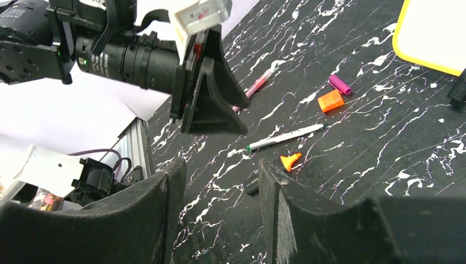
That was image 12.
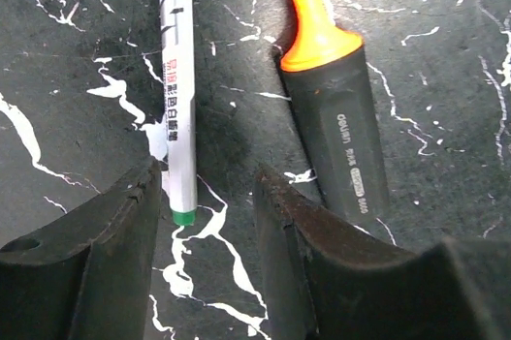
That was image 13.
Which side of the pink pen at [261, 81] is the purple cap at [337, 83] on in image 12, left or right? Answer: Right.
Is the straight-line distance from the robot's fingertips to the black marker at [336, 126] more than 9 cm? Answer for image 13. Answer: No.
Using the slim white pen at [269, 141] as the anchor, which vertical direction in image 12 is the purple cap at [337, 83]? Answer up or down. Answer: Up.
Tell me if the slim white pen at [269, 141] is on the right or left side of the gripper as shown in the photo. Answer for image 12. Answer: Right.
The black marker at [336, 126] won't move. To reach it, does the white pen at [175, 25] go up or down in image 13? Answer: Down.
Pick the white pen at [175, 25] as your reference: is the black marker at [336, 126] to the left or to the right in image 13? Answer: Right.
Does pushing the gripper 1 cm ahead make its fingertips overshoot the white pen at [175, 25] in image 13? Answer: No.
